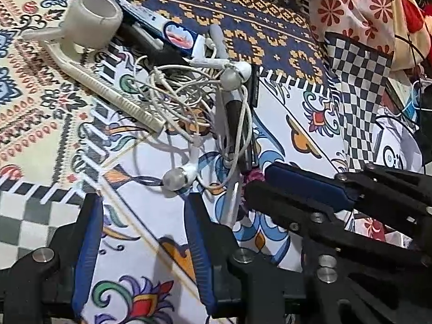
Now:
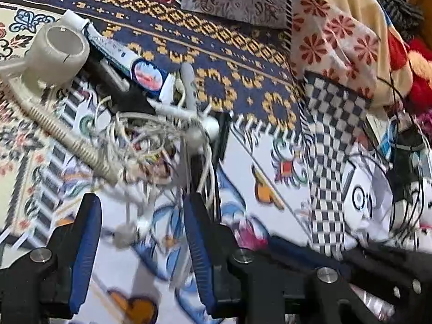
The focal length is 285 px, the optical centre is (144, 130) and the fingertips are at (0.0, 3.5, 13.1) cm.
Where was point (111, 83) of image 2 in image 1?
[146, 43]
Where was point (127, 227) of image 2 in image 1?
[175, 173]
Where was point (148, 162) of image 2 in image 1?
[187, 113]
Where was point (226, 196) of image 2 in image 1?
[265, 143]
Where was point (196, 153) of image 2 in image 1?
[231, 99]
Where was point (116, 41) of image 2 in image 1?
[146, 8]
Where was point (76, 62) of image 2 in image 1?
[112, 23]
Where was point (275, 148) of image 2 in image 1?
[306, 100]
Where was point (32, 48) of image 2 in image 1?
[67, 16]
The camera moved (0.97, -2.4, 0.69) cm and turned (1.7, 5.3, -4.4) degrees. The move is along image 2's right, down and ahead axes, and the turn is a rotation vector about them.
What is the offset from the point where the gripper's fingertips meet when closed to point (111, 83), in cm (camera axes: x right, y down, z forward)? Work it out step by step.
In image 1: (146, 43)
Lens distortion: small
Without the rotation = (146, 43) rotated by (-1.7, -5.3, 4.4) degrees = (126, 51)
Disparity in y = 51 - 83 = -32 px
Pixels from centre = 51 - 130 = -79 px
Depth = (focal length · move down - pixels from centre · move ahead) / disparity = (285 · (-2.4) - (-79) · 0.69) / (-32) = (-684 - (-54.51)) / (-32) = -629.49 / (-32) = 19.7 cm
Right of the camera = (x - centre x) · depth / focal length = (111 - 144) · 19.7 / 285 = -2.3 cm
Down from the camera = (y - centre y) · depth / focal length = (83 - 130) · 19.7 / 285 = -3.2 cm
Offset = (right, down, depth) - fingertips = (-2.3, -3.2, 19.7) - (0.0, 3.5, 13.1) = (-2.3, -6.7, 6.6) cm
Between the fingers? no
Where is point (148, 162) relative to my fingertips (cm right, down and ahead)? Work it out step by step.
In image 1: (187, 113)
Lens distortion: small
Without the rotation = (187, 113) rotated by (-1.7, -5.3, 4.4) degrees = (161, 124)
Disparity in y = 124 - 162 = -38 px
Pixels from centre = 124 - 130 = -6 px
Depth = (focal length · move down - pixels from centre · move ahead) / disparity = (285 · (-2.4) - (-6) · 0.69) / (-38) = (-684 - (-4.14)) / (-38) = -679.86 / (-38) = 17.9 cm
Right of the camera = (x - centre x) · depth / focal length = (148 - 144) · 17.9 / 285 = 0.3 cm
Down from the camera = (y - centre y) · depth / focal length = (162 - 130) · 17.9 / 285 = 2.0 cm
Offset = (right, down, depth) - fingertips = (0.3, 2.0, 17.9) - (0.0, 3.5, 13.1) = (0.3, -1.5, 4.8) cm
Between the fingers? no
